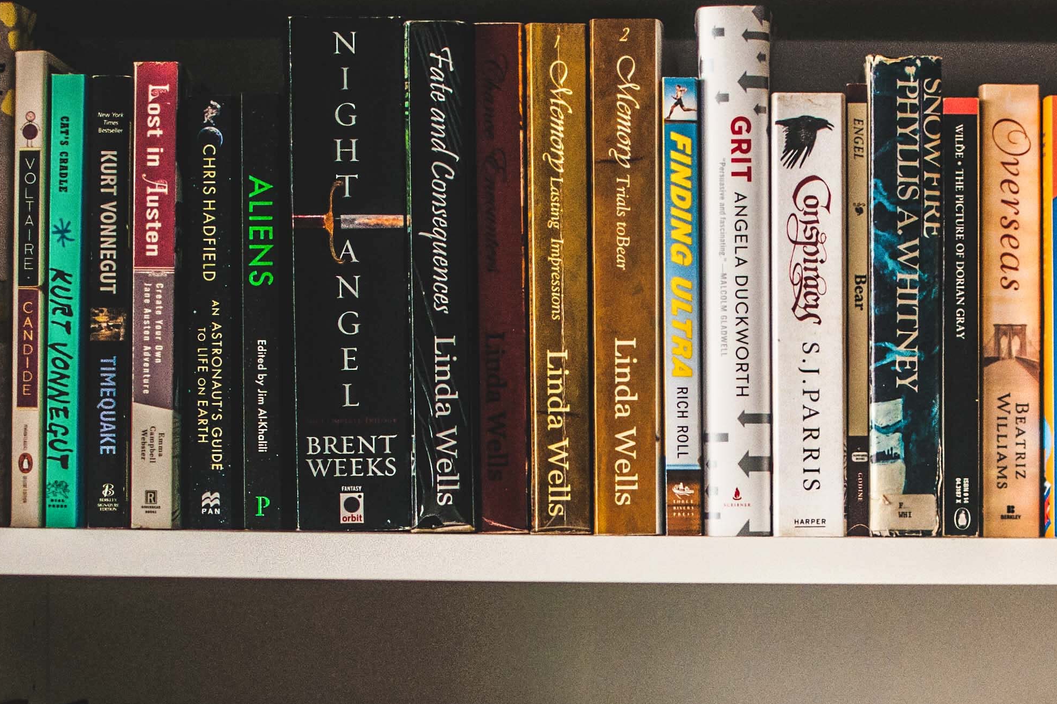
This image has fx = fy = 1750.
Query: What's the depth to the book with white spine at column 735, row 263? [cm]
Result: 77.6 centimetres
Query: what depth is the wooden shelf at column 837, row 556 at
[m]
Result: 0.763 metres
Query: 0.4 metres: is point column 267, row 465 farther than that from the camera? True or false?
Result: true
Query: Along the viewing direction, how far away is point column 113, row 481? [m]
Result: 0.775 metres
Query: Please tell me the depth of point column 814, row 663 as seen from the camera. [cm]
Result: 94.2 centimetres
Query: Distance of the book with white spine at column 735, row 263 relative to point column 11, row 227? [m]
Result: 0.323 metres
